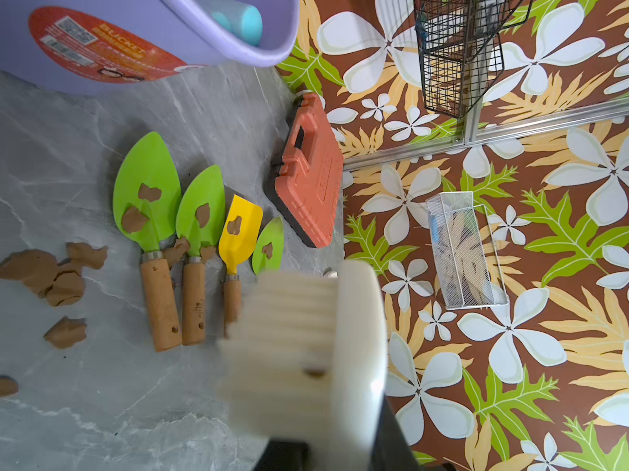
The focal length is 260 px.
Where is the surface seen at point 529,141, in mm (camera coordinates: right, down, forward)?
(610, -249, 699)

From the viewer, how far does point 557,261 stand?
0.610 meters

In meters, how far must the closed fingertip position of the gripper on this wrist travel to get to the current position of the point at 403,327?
0.722

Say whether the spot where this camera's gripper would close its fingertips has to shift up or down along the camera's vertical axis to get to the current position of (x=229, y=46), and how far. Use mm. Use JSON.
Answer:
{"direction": "up", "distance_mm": 145}

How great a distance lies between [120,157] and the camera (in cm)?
26.6

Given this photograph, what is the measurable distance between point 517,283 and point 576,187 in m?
0.277

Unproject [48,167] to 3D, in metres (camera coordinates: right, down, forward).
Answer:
(-0.203, -0.049, 0.219)

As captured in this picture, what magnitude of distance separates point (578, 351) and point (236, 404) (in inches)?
32.23

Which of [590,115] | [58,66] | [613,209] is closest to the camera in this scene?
[58,66]

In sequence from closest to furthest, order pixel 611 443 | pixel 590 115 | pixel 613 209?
pixel 611 443
pixel 613 209
pixel 590 115

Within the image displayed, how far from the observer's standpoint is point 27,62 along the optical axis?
18.4 cm

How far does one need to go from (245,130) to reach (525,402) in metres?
0.812

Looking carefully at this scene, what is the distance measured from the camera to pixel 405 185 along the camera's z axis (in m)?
0.832

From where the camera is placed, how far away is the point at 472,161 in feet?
2.479

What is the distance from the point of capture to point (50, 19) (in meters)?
0.148

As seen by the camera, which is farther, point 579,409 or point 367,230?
point 367,230

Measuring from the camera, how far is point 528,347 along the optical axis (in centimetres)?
60.1

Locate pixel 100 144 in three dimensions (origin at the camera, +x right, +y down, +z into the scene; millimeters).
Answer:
(-191, -77, 252)

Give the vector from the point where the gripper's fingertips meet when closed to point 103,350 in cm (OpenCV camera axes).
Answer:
(-18.6, 4.2, 14.5)

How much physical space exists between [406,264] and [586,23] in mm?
595

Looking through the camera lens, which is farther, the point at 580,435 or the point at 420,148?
the point at 420,148

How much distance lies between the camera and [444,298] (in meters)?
0.696

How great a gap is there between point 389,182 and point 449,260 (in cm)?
30.4

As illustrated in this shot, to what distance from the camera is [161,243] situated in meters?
0.296

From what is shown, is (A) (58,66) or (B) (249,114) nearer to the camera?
(A) (58,66)

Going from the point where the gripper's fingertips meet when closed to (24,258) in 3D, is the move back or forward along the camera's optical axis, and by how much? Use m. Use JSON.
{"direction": "forward", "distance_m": 0.105}

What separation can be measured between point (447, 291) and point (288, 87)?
62.2cm
